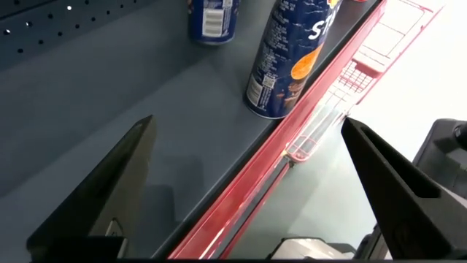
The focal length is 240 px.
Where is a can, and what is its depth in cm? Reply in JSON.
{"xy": [300, 21], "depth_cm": 20.2}
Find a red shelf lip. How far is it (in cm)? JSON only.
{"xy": [198, 245], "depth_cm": 22.1}
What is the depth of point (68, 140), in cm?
24.6
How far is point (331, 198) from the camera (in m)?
1.285
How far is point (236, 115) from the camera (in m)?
0.291
